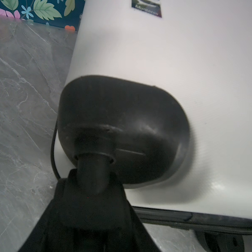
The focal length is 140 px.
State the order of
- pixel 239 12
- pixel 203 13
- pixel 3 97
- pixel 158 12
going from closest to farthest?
pixel 158 12
pixel 203 13
pixel 239 12
pixel 3 97

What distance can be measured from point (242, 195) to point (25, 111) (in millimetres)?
325

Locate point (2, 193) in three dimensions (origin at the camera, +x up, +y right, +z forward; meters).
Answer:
(-0.107, -0.207, 0.194)

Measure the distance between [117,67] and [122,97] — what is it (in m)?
0.03

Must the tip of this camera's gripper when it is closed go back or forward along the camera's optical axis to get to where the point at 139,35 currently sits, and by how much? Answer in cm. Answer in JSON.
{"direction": "forward", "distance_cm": 2.5}

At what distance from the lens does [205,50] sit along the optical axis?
0.14 meters

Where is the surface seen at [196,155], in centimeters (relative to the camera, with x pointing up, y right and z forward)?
(-1.7, 4.2, 10.0)

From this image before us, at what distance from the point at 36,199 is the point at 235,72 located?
0.30 m

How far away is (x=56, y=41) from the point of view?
35.8 cm

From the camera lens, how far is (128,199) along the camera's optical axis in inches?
4.68

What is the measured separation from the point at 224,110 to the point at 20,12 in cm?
52.5

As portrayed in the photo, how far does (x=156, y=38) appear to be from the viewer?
0.399 feet

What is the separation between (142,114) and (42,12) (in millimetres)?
483

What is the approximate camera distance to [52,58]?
332 mm

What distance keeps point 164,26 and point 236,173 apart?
114mm

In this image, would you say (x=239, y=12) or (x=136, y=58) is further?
(x=239, y=12)

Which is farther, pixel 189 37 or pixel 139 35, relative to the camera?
pixel 189 37

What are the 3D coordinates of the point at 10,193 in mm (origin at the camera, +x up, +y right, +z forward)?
(-109, -193, 199)

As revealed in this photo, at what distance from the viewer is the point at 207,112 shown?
0.365 ft

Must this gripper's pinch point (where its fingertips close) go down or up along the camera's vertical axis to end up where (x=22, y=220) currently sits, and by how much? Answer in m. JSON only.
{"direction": "down", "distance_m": 0.094}

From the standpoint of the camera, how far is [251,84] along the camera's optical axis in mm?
142

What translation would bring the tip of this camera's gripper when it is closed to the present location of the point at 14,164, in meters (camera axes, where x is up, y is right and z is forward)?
(-0.014, -0.178, 0.126)

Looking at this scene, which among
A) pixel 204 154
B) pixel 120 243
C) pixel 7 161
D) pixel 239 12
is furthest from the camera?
pixel 7 161

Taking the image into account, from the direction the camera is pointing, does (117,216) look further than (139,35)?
No

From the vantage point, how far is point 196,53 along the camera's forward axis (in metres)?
0.13

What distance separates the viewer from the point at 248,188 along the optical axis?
10.7cm

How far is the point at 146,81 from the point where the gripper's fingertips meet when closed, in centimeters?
8.8
